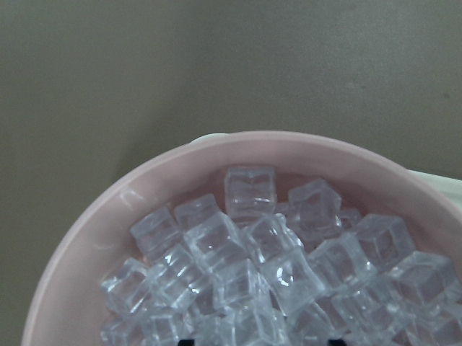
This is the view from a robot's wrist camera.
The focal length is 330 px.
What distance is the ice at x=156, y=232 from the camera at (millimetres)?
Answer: 177 mm.
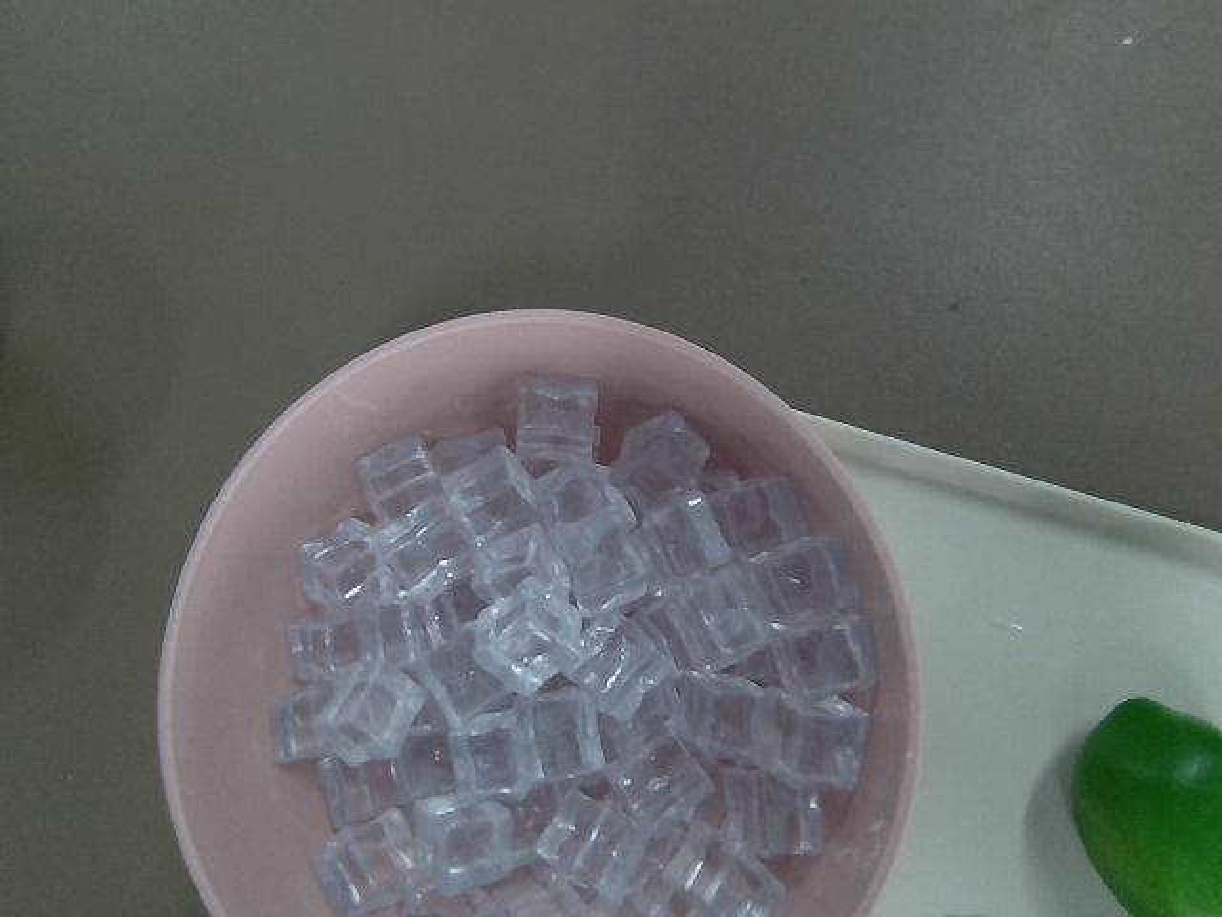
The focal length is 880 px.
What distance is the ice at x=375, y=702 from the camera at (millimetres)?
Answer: 265 mm.
